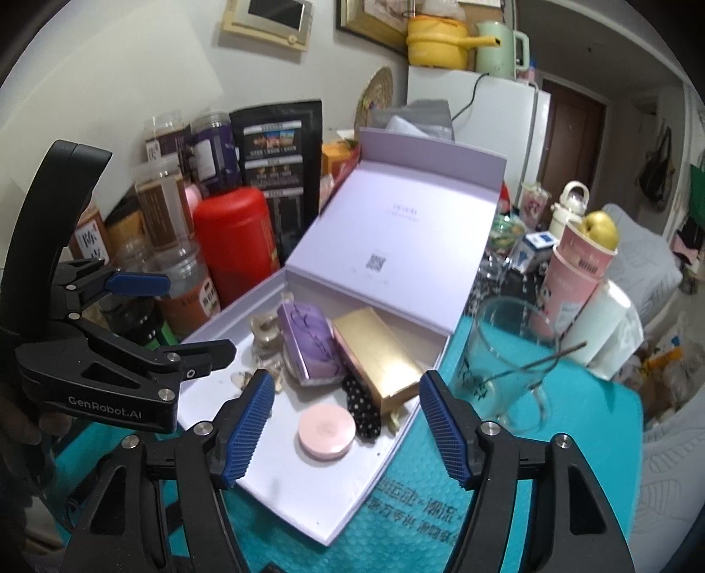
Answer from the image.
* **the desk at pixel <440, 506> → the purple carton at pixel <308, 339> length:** 8.1in
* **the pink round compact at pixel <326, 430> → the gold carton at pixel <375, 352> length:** 3.2in
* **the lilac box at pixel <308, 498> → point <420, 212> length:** 13.4in
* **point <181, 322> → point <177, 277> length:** 2.4in
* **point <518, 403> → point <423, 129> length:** 19.9in
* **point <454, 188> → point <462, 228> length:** 2.9in
